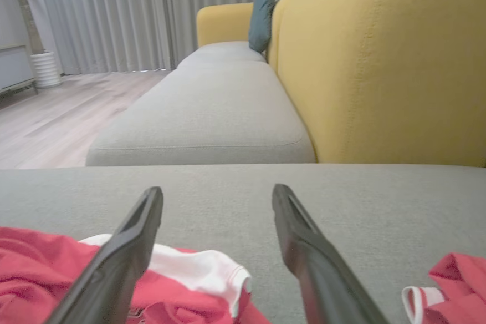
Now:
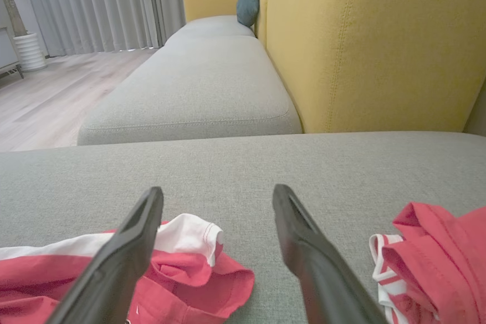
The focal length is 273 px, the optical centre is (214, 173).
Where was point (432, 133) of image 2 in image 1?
[456, 168]
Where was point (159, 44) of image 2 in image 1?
[172, 66]
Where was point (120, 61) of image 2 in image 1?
[133, 81]
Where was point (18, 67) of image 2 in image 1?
[33, 83]
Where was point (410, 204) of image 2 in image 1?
[450, 255]
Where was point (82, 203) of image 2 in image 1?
[86, 232]
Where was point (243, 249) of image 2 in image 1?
[260, 296]
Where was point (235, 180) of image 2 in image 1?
[250, 213]
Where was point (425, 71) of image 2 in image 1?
[447, 104]
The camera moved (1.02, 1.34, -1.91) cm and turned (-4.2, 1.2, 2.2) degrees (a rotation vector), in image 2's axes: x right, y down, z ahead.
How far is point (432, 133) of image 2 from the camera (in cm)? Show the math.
Match in image 1: (456, 168)
Lens distortion: too large to triangulate
Depth ≈ 44.8 cm
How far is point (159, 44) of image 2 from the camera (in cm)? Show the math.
Match in image 1: (172, 66)
Lens distortion: small
Without the rotation = (172, 66) rotated by (4.2, -1.2, -2.2) degrees = (160, 44)
Disparity in x = 160 - 159 = 1 px, too small to triangulate
Depth ≈ 354.5 cm
